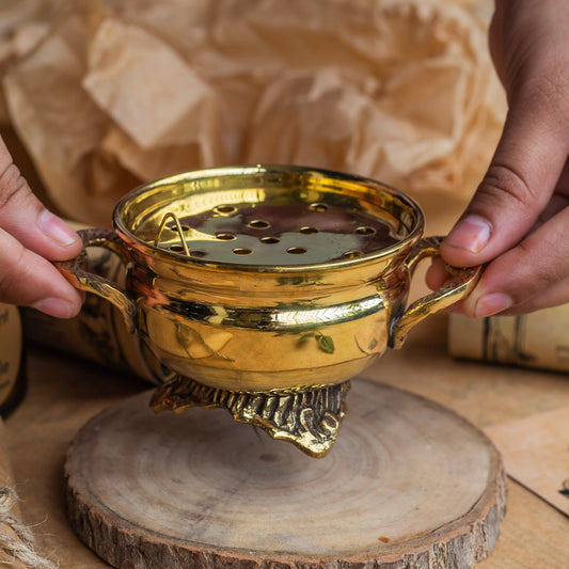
Prompt: Distance from the scalloped metal foot at [267, 410] to the cauldron handle at [436, 297]? I need it in mm.
Response: 67 mm

Prompt: how far between the spot at [278, 372] and the perforated metal insert at [275, 233]
I need it in mm.
Response: 53 mm

Prompt: Camera distance of the golden bowl at [267, 280]? I need it in mm.
Response: 391 mm

Prompt: How far is the scalloped metal foot at [267, 410] from where the picture was taken? I need it in mm.
Response: 430 mm

